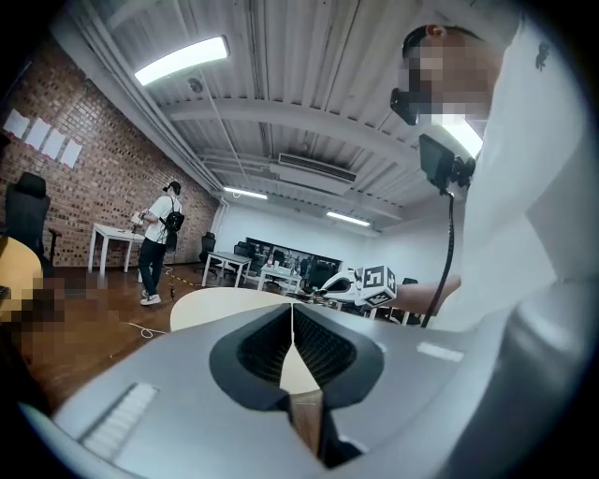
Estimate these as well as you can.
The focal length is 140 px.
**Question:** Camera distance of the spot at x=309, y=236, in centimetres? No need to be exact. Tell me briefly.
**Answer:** The estimated depth of the spot at x=309, y=236 from the camera is 366 cm.

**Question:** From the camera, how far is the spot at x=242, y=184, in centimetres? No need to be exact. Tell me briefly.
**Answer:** The distance from the camera to the spot at x=242, y=184 is 316 cm.

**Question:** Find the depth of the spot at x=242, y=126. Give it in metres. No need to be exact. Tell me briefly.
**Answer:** The camera sees the spot at x=242, y=126 at a depth of 1.56 m.

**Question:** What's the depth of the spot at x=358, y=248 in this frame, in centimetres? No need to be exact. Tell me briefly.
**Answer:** The spot at x=358, y=248 sits 358 cm from the camera.

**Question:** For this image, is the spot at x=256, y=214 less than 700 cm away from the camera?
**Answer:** yes

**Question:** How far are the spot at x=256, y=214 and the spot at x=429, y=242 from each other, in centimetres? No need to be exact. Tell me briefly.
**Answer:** The 3D distance between the spot at x=256, y=214 and the spot at x=429, y=242 comes to 383 cm.

